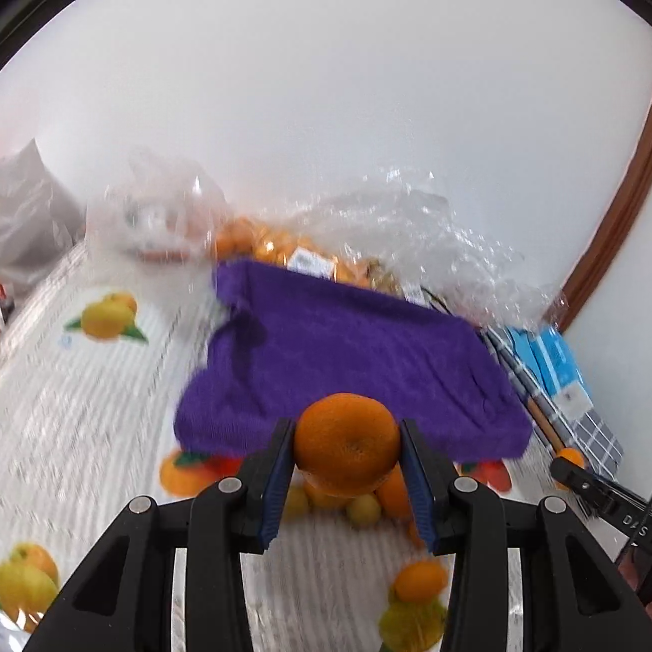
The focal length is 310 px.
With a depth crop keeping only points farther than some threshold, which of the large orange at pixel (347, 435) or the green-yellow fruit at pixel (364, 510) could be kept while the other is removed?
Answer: the green-yellow fruit
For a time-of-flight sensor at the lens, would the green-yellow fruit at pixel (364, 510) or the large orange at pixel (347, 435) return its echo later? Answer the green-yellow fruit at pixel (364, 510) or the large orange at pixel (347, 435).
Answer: the green-yellow fruit
